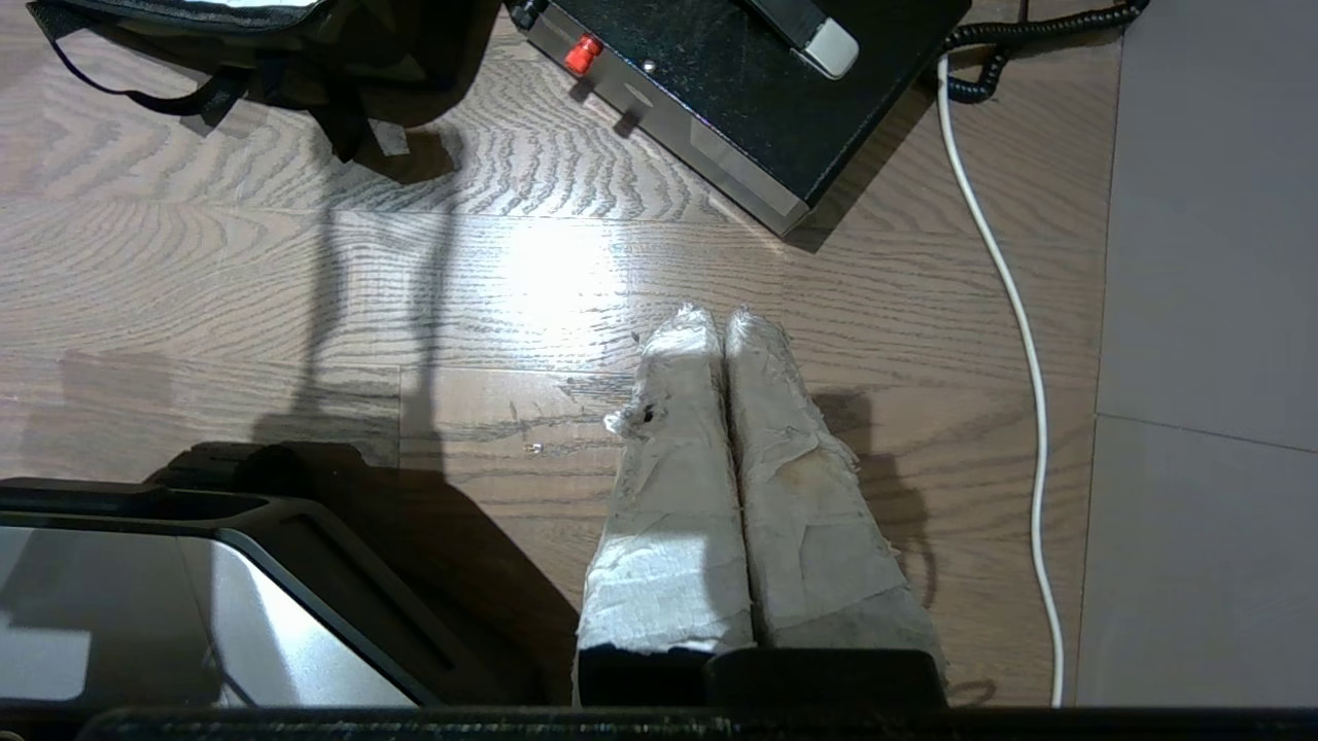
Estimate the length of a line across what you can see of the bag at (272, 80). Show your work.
True span ≈ 33.4 cm
Opposite edges: (82, 80), (471, 80)
Apparent span = 471 − 82 = 389 px
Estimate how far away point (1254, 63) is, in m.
0.423
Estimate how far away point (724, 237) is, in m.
0.568
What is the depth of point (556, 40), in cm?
48.3
